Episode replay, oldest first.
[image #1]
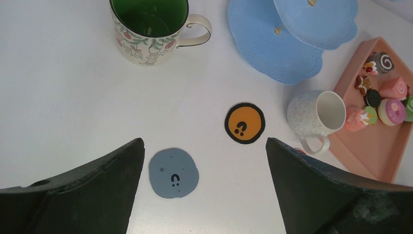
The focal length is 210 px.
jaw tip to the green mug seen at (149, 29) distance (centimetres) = 30.5
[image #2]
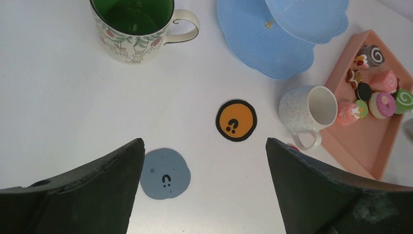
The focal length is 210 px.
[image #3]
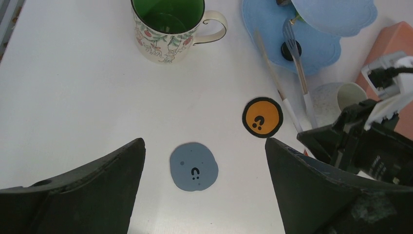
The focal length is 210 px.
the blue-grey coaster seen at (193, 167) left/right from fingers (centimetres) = left by 2.2
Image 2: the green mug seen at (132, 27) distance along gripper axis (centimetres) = 26.5
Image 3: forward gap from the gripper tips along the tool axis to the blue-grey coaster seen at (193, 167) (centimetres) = 8.6
